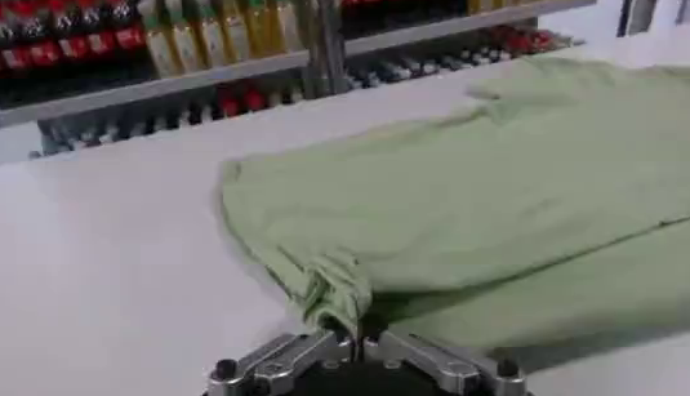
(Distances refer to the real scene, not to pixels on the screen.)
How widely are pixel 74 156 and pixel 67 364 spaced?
37.2 centimetres

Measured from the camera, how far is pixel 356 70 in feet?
5.019

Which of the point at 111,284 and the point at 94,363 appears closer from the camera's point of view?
the point at 94,363

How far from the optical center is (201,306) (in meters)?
0.271

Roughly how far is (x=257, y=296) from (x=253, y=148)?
0.245 m

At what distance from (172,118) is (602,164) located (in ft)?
4.211

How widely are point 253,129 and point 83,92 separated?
86.0 cm

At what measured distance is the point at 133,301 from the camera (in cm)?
28.2

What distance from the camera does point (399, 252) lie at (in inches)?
11.23

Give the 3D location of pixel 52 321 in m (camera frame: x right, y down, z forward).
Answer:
(-0.197, 0.083, 0.272)

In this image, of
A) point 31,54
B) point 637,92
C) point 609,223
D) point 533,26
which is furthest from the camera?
point 533,26

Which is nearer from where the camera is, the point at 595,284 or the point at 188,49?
the point at 595,284

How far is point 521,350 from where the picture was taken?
0.669 ft

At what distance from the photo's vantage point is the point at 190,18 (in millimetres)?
1175

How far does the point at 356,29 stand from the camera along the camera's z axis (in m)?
1.306

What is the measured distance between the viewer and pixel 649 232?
27.6 cm

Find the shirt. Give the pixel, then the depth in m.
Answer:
[494, 207], 0.326 m

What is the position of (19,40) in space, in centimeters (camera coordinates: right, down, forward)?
(-82.5, -39.9, 105.6)
